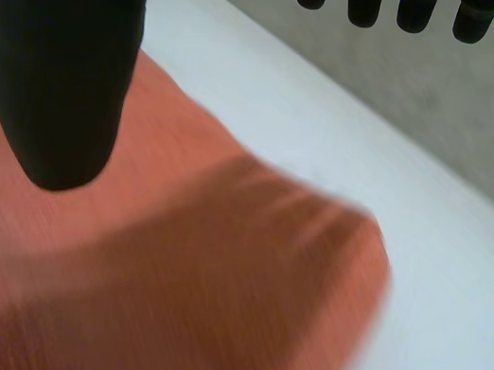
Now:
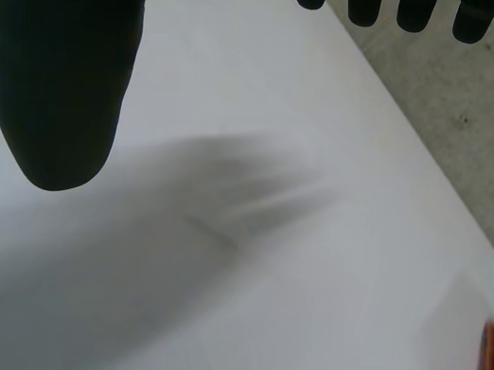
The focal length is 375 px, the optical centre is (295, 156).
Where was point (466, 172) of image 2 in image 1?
[448, 145]
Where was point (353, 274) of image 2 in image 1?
[390, 274]
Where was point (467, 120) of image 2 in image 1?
[432, 96]
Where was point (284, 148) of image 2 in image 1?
[278, 172]
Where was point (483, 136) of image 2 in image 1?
[452, 106]
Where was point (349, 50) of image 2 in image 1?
[301, 65]
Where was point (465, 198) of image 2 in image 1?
[455, 169]
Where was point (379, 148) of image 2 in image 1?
[363, 146]
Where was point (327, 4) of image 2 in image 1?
[265, 29]
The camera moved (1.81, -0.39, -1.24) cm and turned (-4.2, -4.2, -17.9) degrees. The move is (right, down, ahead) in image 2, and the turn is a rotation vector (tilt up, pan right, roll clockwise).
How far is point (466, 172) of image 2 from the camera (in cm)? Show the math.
In image 1: (448, 145)
Lens distortion: small
Corrected for the turn = (448, 145) rotated by (4.2, 4.2, 17.9) degrees = (481, 171)
Disparity in x = 481 − 466 = 15 px
Pixels from centre = 481 − 295 = 186 px
Depth = (focal length × move right − pixels from centre × move ahead) / disparity = (375 × 1.81 − 186 × (-1.24)) / 15 = (678.75 − (-230.64)) / 15 = 909.39 / 15 = 60.6 cm
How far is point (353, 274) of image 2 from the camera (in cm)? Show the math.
In image 1: (390, 274)
Lens distortion: small
Corrected for the turn = (390, 274) rotated by (4.2, 4.2, 17.9) degrees = (380, 274)
Disparity in x = 380 − 353 = 27 px
Pixels from centre = 380 − 295 = 85 px
Depth = (focal length × move right − pixels from centre × move ahead) / disparity = (375 × 1.81 − 85 × (-1.24)) / 27 = (678.75 − (-105.4)) / 27 = 784.15 / 27 = 29.0 cm
